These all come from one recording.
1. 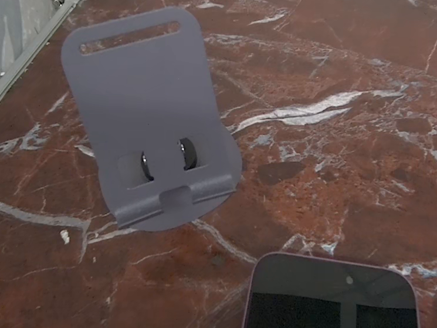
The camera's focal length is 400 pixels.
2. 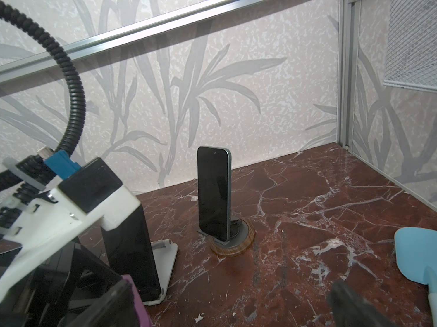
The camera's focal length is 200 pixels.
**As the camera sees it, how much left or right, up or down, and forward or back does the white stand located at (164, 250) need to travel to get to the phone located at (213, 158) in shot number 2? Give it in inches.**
4.0 to the right; 6.4 up; 3.0 back

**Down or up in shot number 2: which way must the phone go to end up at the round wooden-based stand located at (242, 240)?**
down

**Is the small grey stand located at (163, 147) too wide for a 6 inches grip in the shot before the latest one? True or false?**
False.

